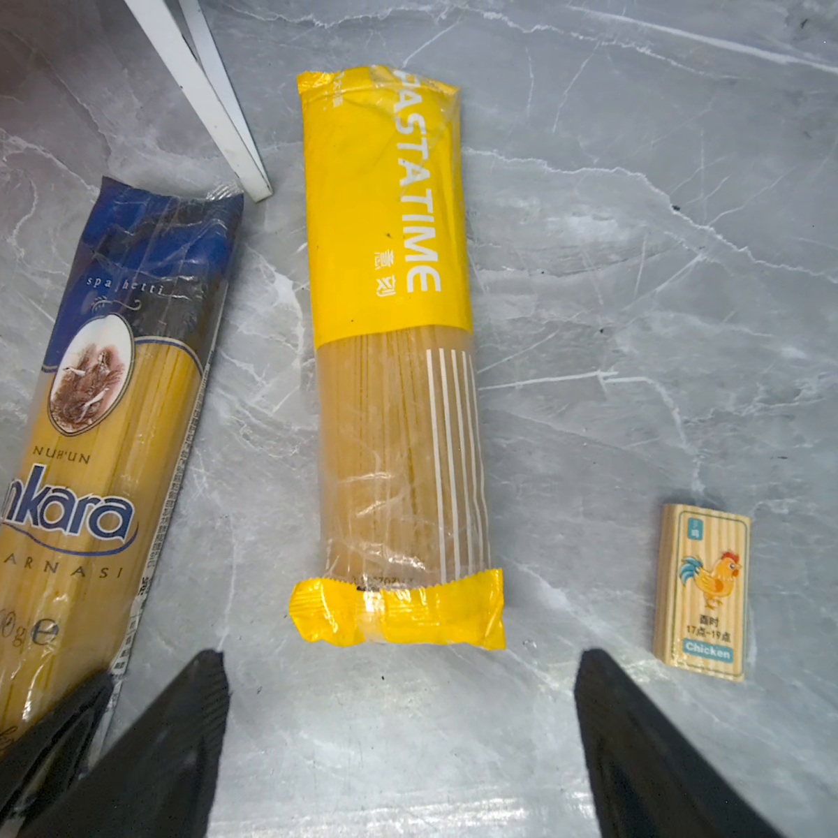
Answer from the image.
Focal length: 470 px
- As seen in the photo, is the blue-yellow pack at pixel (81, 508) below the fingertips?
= No.
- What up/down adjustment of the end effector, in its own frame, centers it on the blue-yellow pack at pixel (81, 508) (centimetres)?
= down: 4.3
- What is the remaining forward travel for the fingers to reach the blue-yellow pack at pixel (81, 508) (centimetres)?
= 10.5
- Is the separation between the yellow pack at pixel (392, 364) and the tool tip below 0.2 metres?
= Yes.
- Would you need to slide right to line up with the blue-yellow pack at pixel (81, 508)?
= No.
